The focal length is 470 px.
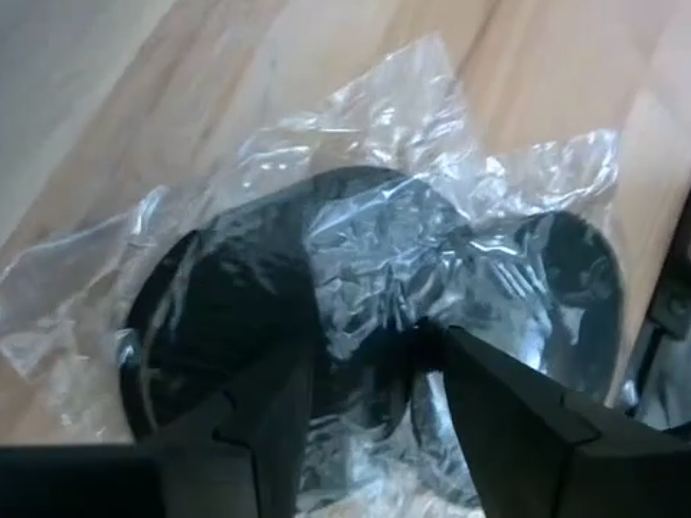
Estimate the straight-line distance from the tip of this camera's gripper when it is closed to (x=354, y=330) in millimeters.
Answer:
6

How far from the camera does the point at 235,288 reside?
10.4 cm

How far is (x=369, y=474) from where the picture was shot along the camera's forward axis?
0.12 metres

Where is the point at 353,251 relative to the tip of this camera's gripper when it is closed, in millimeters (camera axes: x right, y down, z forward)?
(-4, -22, 4)

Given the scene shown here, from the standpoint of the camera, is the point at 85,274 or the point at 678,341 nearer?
the point at 85,274

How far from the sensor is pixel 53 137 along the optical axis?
0.10 meters

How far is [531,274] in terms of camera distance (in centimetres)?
13.6

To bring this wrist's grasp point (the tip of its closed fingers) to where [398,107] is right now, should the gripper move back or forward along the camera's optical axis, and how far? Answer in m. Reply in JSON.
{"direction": "forward", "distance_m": 0.022}

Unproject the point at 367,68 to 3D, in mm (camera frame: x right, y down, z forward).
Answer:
(6, -53, 129)

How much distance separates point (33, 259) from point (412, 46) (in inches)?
4.42

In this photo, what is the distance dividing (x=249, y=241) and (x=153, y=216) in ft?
0.07

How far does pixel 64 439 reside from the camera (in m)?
0.10

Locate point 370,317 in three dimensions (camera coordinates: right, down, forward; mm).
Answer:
(6, 14, 114)

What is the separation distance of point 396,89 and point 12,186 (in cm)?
9.8

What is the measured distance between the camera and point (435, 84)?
13.8cm

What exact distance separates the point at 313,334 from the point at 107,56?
77 millimetres

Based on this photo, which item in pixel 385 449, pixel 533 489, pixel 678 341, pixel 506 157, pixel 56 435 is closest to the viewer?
pixel 533 489

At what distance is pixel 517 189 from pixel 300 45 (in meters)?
0.08

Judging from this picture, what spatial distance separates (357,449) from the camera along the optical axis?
0.11m

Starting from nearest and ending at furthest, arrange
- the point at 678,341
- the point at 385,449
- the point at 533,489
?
the point at 533,489 < the point at 385,449 < the point at 678,341

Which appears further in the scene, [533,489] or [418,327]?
[418,327]

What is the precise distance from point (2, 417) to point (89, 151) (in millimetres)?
59

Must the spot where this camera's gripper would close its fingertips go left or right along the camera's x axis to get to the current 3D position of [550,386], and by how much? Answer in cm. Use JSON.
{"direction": "right", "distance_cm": 2.7}

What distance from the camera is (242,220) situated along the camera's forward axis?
10.6 cm

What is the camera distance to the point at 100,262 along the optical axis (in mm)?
100

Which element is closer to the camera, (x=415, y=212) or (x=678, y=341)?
(x=415, y=212)

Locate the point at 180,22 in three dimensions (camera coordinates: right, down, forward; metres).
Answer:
(-0.039, -0.055, 0.108)
